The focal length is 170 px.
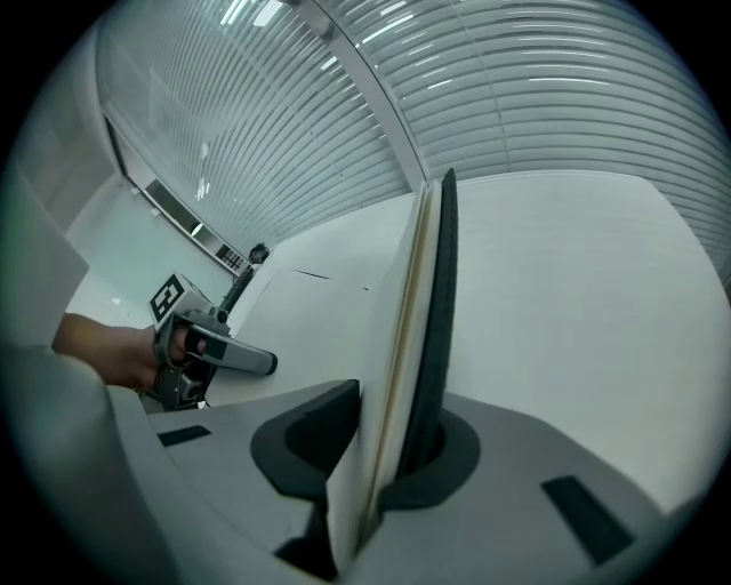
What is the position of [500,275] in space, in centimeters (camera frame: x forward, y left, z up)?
(14.2, -13.0, 1.4)

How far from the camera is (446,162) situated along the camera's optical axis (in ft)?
0.843

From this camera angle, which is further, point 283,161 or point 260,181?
point 260,181

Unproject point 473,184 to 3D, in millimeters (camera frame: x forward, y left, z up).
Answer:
(229, -174, 173)

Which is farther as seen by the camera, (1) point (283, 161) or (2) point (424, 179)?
(1) point (283, 161)

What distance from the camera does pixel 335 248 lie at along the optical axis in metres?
0.326

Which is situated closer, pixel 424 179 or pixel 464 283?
pixel 464 283

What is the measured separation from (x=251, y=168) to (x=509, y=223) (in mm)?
635

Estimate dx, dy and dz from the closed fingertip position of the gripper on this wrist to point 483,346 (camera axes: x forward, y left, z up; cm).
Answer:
(1.6, -10.3, 0.7)

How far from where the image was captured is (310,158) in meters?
0.336

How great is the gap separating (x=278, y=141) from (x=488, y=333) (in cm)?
54.1

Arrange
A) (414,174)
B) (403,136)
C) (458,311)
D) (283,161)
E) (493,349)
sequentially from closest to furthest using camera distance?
(493,349) < (458,311) < (403,136) < (414,174) < (283,161)

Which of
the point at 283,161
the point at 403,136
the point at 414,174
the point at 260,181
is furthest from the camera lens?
the point at 260,181

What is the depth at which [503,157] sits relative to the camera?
0.203 meters

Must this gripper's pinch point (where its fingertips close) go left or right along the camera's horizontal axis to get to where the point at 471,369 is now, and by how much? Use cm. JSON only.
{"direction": "right", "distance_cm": 9.0}

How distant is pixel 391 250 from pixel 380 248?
2.1 cm

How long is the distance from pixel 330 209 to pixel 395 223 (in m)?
0.259

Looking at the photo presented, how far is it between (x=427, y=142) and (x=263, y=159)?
0.423 meters

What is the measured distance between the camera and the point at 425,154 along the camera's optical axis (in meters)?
0.258

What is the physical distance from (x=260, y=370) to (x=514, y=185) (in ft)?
1.337

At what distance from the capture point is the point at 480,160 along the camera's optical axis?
227 millimetres

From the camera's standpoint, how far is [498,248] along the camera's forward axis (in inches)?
6.15

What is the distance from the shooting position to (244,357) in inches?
5.77

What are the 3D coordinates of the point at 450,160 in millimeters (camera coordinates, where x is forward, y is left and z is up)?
(250, -152, 236)

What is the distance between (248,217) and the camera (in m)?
0.598

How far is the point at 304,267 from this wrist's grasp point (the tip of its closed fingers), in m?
0.290
